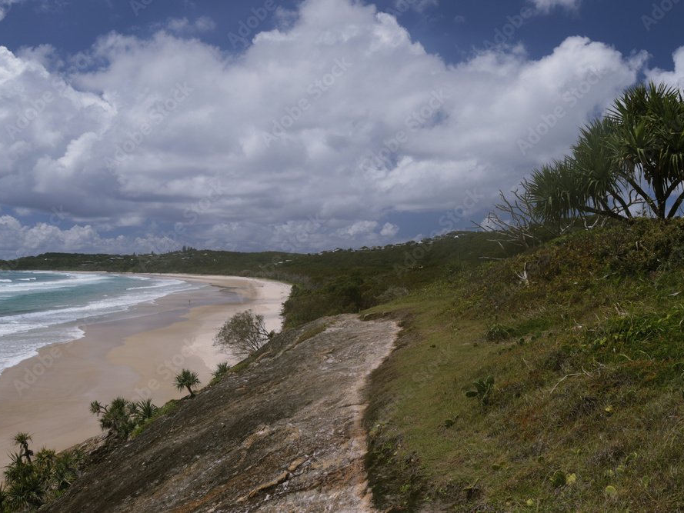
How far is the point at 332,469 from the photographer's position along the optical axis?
5134 mm

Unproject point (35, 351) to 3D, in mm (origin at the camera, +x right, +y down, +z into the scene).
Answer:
(-18728, 5796, 25704)

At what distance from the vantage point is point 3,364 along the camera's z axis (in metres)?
22.8

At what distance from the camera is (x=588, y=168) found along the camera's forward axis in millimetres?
10871

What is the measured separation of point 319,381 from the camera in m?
8.92

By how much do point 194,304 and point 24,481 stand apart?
42166 mm

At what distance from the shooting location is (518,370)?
546 centimetres

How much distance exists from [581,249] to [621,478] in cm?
743

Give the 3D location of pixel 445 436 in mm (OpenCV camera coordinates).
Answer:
(1221, 2134, 4875)

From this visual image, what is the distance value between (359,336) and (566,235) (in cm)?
671

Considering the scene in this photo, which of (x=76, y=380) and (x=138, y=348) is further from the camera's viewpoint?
(x=138, y=348)

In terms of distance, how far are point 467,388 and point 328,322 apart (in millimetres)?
10435

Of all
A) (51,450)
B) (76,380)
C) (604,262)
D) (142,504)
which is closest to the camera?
(142,504)

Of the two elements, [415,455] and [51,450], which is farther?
[51,450]

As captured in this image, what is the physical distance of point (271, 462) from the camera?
5.83 m

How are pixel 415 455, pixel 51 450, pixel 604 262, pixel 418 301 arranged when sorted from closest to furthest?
pixel 415 455 < pixel 604 262 < pixel 51 450 < pixel 418 301

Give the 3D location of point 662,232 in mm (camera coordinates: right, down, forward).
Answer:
(5902, -434, 7515)

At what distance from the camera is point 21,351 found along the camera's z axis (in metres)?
25.7

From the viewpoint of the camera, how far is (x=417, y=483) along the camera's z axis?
4229 mm

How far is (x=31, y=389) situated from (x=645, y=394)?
23629mm

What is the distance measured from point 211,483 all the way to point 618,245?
852 centimetres

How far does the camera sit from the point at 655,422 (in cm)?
341
